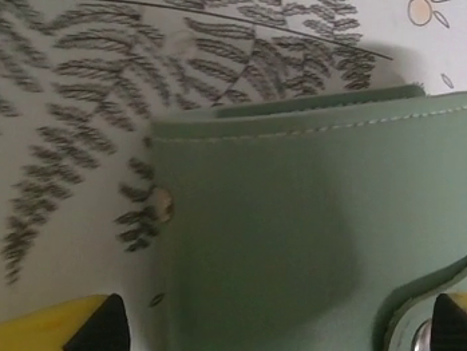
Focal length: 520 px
Distance from the fingertips to the card holder seen at (305,247): 0.014m.
